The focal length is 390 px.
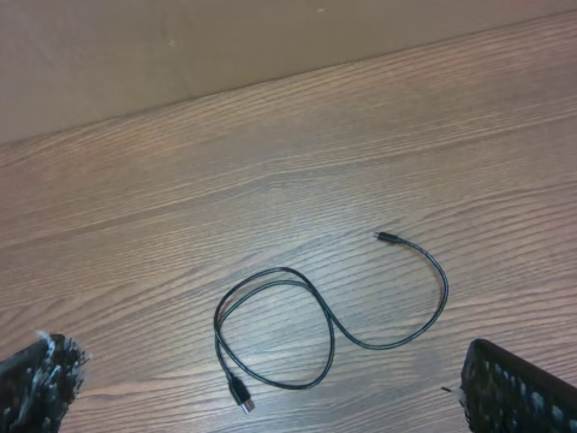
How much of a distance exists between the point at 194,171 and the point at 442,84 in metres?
0.379

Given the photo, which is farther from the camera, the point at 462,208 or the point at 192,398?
the point at 462,208

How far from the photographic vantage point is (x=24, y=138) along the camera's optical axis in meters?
0.573

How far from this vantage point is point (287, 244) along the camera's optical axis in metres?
0.505

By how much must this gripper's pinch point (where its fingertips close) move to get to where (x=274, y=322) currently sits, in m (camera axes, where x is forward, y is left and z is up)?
(0.381, 0.014, -0.095)

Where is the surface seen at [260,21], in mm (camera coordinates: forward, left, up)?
(481, 35, 243)

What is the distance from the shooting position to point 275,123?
1.843 ft

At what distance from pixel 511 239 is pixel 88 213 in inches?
22.00

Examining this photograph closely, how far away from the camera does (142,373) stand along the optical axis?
0.463 m

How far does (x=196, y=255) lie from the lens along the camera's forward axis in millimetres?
506

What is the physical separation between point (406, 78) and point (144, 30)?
365 mm

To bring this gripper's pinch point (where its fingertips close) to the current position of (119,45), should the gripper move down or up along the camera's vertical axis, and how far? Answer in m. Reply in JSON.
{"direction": "up", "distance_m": 0.242}

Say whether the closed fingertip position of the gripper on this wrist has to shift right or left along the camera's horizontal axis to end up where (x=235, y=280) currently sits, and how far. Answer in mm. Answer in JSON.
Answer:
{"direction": "left", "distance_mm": 65}

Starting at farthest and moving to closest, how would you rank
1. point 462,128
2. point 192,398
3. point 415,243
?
1. point 462,128
2. point 415,243
3. point 192,398

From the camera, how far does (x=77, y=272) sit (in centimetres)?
50.5

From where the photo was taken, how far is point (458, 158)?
533 mm

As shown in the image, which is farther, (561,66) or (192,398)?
(561,66)

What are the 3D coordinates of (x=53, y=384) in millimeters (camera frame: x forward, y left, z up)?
(80, 50, -36)

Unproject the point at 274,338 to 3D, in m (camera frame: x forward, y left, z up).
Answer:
(0.470, 0.017, -0.147)

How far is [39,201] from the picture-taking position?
54.0 cm

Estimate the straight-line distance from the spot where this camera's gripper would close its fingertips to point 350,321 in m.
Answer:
0.397

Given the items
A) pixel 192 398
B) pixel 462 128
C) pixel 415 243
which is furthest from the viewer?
pixel 462 128

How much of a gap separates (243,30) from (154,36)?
0.359ft

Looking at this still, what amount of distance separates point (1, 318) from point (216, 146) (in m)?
0.362

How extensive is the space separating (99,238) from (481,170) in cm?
52.1

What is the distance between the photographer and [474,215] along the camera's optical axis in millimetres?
506

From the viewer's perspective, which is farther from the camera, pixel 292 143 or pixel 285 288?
pixel 292 143
